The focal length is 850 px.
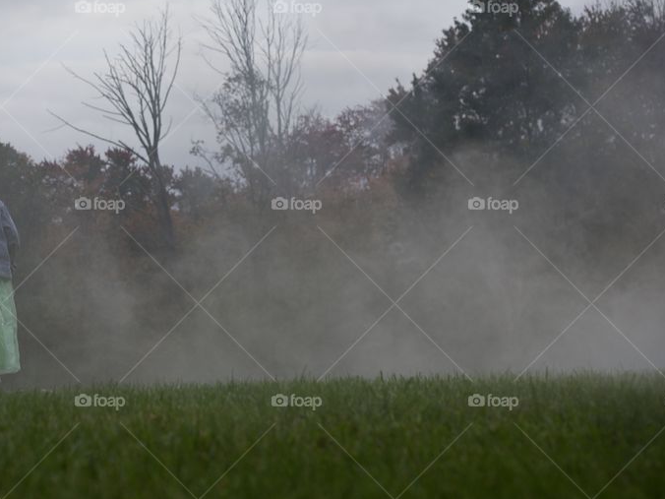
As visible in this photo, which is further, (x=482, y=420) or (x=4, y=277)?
(x=4, y=277)

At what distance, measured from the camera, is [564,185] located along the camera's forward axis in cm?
2210

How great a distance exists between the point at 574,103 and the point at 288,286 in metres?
8.93

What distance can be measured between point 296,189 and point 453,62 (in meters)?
5.67

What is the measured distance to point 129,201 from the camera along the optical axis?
23.7 m

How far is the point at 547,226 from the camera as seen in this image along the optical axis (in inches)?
868

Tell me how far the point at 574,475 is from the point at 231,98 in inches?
771

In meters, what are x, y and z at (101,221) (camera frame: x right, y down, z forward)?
(-6.54, -0.78, 23.68)

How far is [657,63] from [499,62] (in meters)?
4.08

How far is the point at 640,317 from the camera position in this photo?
21.7m

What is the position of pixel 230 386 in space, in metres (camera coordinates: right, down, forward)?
(-0.85, 1.14, 7.01)

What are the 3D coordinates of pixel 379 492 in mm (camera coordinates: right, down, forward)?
(168, 880, 3079)

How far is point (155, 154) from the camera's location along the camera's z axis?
912 inches

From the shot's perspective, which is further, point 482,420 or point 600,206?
point 600,206

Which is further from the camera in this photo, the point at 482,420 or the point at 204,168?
the point at 204,168

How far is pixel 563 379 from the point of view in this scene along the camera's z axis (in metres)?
7.13

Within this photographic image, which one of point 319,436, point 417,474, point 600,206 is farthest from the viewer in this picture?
point 600,206

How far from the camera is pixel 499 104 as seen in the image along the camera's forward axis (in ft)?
74.6

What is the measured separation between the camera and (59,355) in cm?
2308

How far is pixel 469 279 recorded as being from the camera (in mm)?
22591

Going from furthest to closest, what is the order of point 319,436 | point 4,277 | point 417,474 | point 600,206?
point 600,206
point 4,277
point 319,436
point 417,474

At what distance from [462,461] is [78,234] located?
69.3ft

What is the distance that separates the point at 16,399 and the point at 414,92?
19.1 meters
